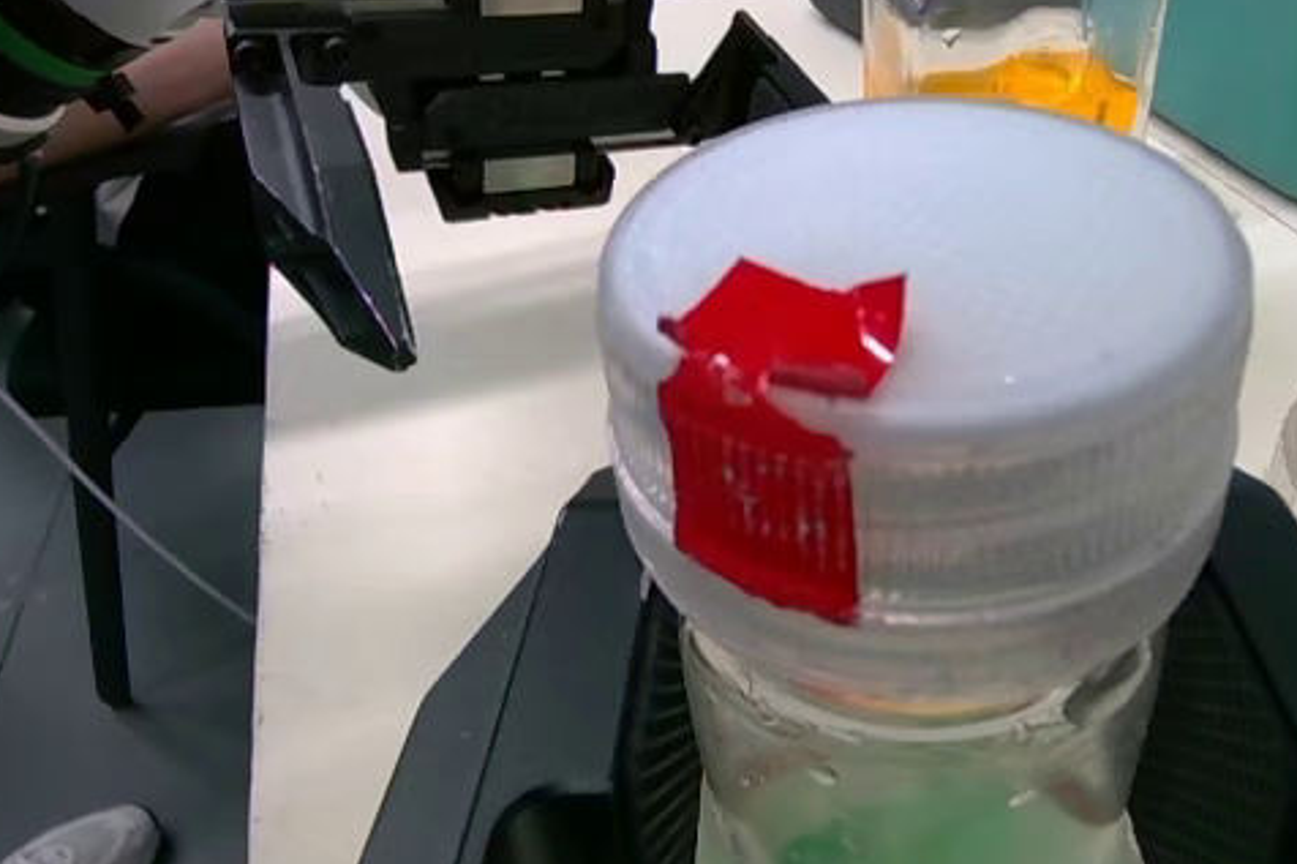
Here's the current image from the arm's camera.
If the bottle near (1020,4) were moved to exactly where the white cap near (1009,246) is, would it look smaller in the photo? no
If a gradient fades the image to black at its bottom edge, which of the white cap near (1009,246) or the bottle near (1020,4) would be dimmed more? the white cap
